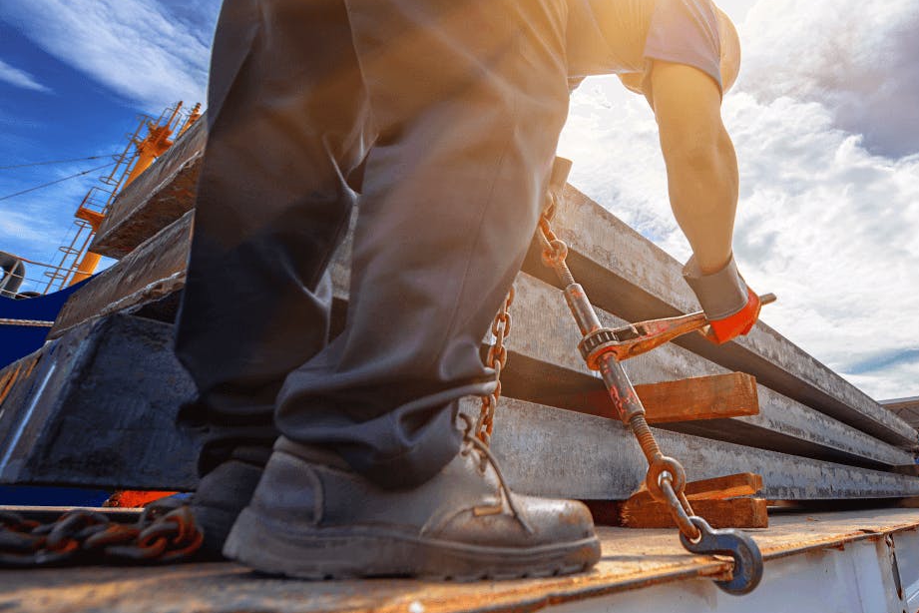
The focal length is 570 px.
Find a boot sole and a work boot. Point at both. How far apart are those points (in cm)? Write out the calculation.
Boot sole: pixel (392, 553), depth ≈ 44.2 cm
Work boot: pixel (405, 522), depth ≈ 45.3 cm
Difference across the image ≈ 2.1 cm
Depth difference = 45.3 - 44.2 = 1.1 cm
Straight-line distance = sqrt(difference across the image^2 + depth difference^2) = sqrt(2.1^2 + 1.1^2) = 2.4 cm
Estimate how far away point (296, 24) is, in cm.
66.7
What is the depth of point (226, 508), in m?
0.533
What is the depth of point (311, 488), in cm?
45.6
